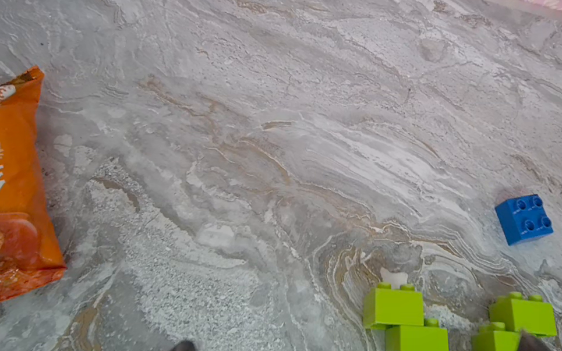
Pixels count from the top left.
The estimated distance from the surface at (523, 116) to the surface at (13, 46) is 44.1 cm.
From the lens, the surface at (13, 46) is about 33.9 cm away.
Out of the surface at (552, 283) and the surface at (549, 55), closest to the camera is the surface at (552, 283).
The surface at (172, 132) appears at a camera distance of 31.9 cm.
